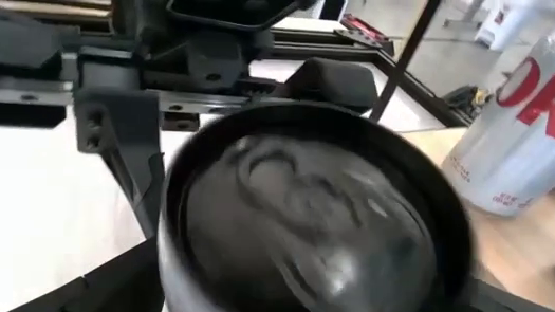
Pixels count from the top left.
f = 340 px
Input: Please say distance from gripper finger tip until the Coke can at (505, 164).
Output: 21 centimeters
